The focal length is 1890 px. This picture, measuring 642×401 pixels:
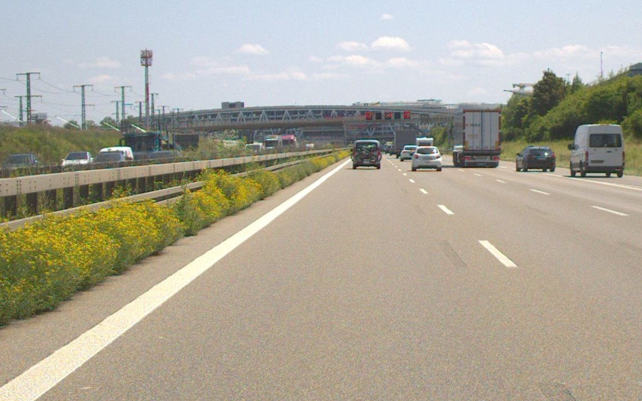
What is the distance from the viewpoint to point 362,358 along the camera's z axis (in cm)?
1307

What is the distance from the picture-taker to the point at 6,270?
16552 millimetres

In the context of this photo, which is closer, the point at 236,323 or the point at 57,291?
the point at 236,323

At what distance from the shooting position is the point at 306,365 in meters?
12.6

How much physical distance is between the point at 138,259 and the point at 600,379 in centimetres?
1057

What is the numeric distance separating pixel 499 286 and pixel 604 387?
786 centimetres

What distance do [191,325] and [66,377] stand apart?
11.6 feet

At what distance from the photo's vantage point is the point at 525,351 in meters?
13.5

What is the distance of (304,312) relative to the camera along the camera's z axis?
54.2 feet

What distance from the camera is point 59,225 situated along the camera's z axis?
62.4ft

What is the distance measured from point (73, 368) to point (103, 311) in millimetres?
4077

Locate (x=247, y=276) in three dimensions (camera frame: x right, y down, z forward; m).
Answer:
(-0.80, 0.82, 20.65)

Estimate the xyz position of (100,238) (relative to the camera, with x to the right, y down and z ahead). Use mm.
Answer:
(-2236, 380, 19347)

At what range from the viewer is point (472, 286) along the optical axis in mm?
19442

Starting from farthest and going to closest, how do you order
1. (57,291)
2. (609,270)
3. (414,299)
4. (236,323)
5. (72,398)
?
(609,270) > (414,299) > (57,291) > (236,323) > (72,398)

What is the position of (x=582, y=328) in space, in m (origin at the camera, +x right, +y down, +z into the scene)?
(2.11, 1.03, 15.25)

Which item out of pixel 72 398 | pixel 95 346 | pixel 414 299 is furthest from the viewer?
pixel 414 299

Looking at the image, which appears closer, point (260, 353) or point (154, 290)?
point (260, 353)

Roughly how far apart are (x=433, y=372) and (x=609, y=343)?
2.21 metres

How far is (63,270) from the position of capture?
1691 cm

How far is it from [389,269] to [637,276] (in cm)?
287

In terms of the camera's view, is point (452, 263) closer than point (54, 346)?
No

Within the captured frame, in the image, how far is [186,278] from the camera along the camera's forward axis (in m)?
20.4
